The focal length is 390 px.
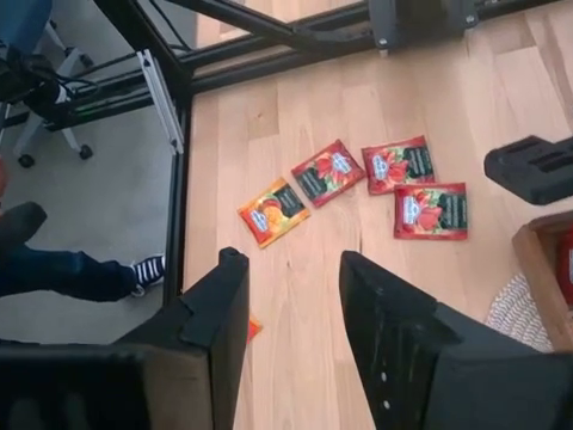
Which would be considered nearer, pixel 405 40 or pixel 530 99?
pixel 530 99

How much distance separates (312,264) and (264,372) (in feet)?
0.443

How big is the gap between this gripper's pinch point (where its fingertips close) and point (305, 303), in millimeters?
356

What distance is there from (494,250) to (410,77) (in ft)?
0.817

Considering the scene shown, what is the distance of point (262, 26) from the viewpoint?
506mm

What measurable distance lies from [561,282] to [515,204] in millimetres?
95

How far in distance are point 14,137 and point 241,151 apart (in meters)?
2.127

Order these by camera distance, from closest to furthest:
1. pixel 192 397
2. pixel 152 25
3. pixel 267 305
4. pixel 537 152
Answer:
1. pixel 192 397
2. pixel 537 152
3. pixel 267 305
4. pixel 152 25

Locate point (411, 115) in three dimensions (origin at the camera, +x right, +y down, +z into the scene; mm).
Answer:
(158, -127, 504)

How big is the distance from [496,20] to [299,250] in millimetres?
393

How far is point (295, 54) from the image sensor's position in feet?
1.875

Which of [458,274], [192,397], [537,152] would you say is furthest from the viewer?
[458,274]

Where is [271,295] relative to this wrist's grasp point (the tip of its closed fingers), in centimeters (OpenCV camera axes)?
(-2.1, 7.9, 35.9)

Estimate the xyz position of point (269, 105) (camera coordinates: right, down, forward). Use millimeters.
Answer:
(-26, -162, 571)

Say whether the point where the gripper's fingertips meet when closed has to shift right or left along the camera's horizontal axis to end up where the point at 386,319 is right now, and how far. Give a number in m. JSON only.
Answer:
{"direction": "right", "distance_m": 0.017}

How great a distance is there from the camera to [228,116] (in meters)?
0.587

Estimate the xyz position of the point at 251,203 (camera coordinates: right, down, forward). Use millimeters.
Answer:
(-48, -15, 516)

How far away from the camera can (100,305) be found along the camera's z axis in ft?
4.843

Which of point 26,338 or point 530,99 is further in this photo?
point 26,338

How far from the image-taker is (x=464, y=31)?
1.723ft

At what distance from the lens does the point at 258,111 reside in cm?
57.3

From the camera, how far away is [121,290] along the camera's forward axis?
4.358 ft

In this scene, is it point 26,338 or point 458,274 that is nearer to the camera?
point 458,274

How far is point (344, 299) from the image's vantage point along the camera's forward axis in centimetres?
10.3

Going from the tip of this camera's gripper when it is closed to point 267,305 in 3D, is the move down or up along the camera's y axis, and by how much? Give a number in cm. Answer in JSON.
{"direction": "down", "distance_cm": 9.1}

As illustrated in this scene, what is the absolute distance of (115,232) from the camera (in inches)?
64.13

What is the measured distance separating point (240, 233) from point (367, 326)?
16.93 inches
